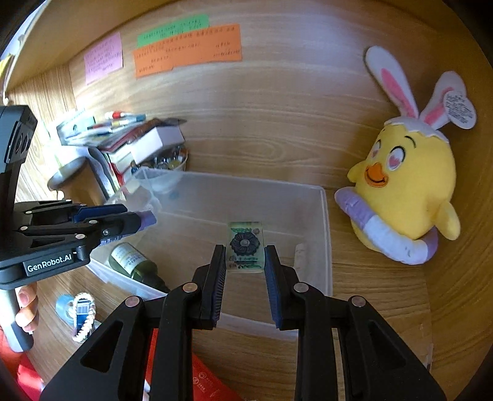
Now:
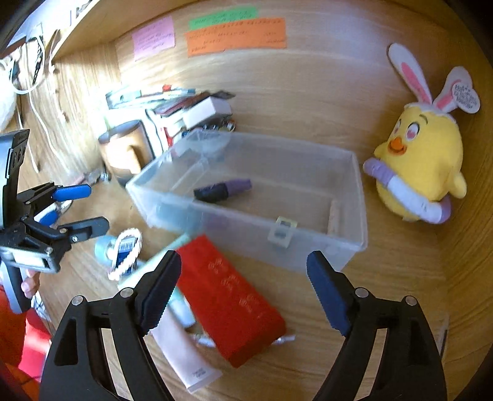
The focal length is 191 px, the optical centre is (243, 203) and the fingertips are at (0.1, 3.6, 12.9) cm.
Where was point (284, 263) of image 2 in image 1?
[246, 330]
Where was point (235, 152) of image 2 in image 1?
[188, 188]
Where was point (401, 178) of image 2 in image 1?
[380, 217]
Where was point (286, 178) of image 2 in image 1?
[246, 218]
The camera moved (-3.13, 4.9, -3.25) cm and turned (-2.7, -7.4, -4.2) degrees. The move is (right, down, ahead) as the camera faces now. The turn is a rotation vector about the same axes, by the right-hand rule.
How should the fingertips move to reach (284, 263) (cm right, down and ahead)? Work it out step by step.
Same point in image 1: (246, 330)
Lens distortion: too large to triangulate
Depth ~ 18.5 cm
Right of the camera ~ 4.2 cm
Down from the camera ~ 6.1 cm
Offset = (right, down, depth) - fingertips = (4.2, 6.1, 18.5) - (0.1, 3.6, 12.9) = (4.1, 2.5, 5.6) cm
Would closing now pinch that exact spot? no
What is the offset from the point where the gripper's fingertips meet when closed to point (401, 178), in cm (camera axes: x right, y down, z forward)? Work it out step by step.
Same point in image 1: (380, 217)
Lens distortion: too large to triangulate
Depth ~ 17.1 cm
Right of the camera ~ 19.1 cm
Down from the camera ~ -3.1 cm
Offset = (right, down, depth) - fingertips = (19.1, -3.1, 17.1) - (0.1, 3.6, 12.9) = (19.0, -6.7, 4.2) cm
Would closing now pinch that exact spot? no
